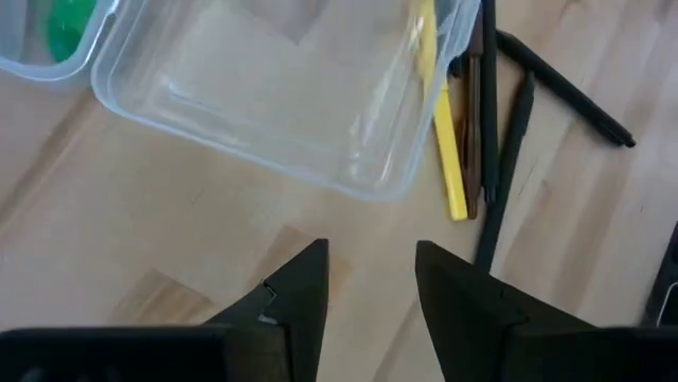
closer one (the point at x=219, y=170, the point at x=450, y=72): point at x=219, y=170
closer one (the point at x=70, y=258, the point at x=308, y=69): point at x=70, y=258
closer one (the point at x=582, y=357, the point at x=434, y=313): point at x=582, y=357
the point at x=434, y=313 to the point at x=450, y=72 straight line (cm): 16.2
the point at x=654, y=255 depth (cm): 27.1
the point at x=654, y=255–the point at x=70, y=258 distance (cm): 38.6
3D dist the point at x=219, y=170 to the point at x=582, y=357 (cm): 15.4
